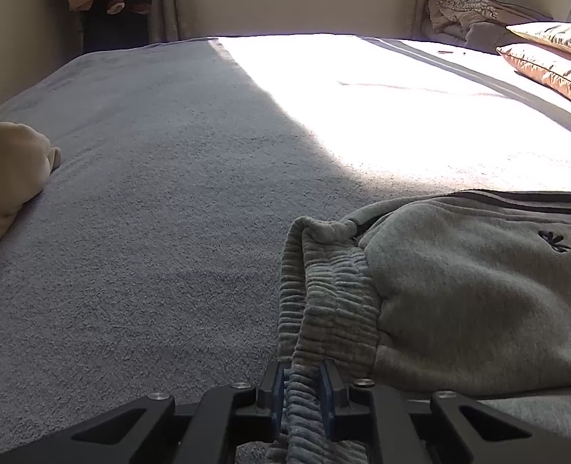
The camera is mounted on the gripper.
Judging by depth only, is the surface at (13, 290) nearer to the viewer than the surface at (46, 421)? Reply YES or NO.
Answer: NO
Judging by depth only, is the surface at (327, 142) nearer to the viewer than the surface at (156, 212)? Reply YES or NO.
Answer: NO
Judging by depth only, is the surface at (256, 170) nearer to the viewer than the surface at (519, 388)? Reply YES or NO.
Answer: NO
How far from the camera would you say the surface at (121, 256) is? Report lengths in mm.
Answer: 269 millimeters
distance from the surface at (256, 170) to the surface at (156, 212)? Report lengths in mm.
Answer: 106 millimeters
